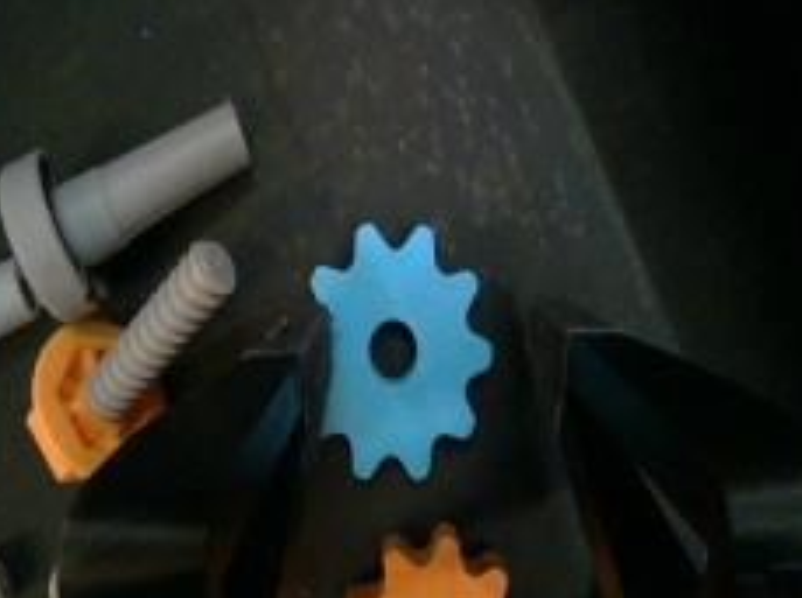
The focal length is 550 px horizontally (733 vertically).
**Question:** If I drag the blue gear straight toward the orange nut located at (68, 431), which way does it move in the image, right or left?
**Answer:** Left

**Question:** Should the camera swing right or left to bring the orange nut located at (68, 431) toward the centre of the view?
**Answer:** Left

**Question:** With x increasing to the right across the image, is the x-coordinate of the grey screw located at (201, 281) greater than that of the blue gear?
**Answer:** No

